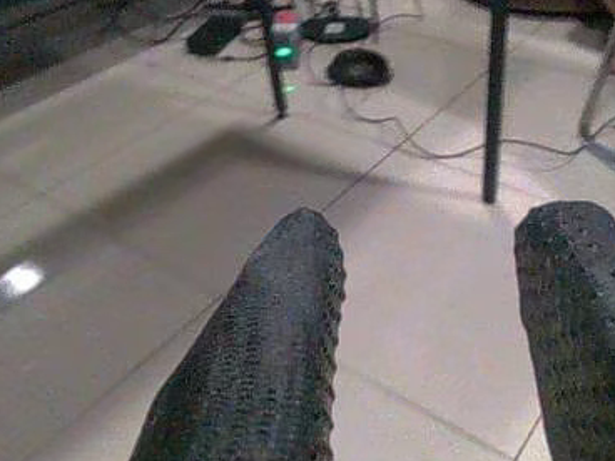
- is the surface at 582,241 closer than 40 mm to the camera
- No
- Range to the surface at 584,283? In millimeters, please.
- 75 mm
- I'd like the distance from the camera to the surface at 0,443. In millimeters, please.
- 975 mm
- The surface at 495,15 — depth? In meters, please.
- 1.000 m
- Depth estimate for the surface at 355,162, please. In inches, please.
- 53.7 in
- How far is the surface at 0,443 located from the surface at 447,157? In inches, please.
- 35.0 in
